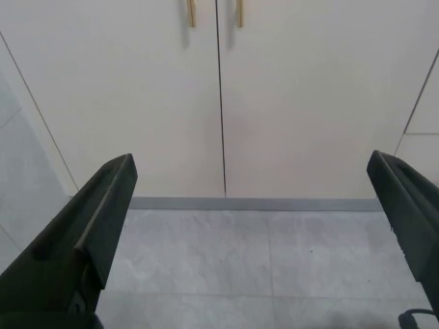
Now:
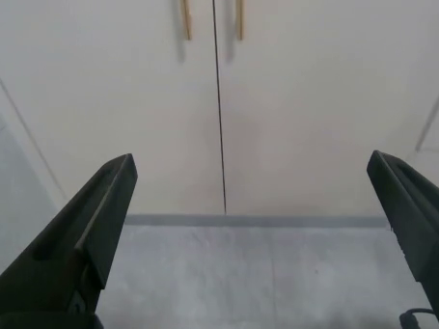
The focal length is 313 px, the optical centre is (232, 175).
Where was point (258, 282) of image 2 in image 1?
[256, 261]
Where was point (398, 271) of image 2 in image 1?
[389, 252]
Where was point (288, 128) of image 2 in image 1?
[285, 112]
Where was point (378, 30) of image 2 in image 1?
[366, 19]
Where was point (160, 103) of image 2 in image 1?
[165, 88]
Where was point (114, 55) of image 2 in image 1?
[124, 41]
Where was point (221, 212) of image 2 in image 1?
[221, 195]
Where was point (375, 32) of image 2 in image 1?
[363, 21]
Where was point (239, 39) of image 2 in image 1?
[239, 26]
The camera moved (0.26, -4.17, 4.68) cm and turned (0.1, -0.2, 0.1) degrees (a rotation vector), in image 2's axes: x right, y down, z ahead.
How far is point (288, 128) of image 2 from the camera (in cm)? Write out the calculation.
Match in image 1: (285, 112)
Lens distortion: small
With the camera's turn undone = (285, 112) rotated by (-0.1, 0.2, -0.1) degrees = (286, 112)
Parallax in y = 112 - 128 = -16 px
Pixels from centre = 112 - 175 = -63 px
Depth = (focal length * move down - pixels from centre * move ahead) / parallax = (313 * (-4.17) - (-63) * 4.68) / (-16) = (-1305.21 - (-294.84)) / (-16) = -1010.37 / (-16) = 63.1 cm
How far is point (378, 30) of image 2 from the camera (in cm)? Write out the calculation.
Match in image 1: (366, 19)
Lens distortion: small
With the camera's turn undone = (366, 19) rotated by (-0.1, 0.2, -0.1) degrees = (367, 19)
Parallax in x = 367 - 378 = -11 px
Pixels from centre = 367 - 232 = 135 px
Depth = (focal length * move right - pixels from centre * move ahead) / parallax = (313 * 0.26 - 135 * 4.68) / (-11) = (81.38 - 631.8) / (-11) = -550.42 / (-11) = 50.0 cm
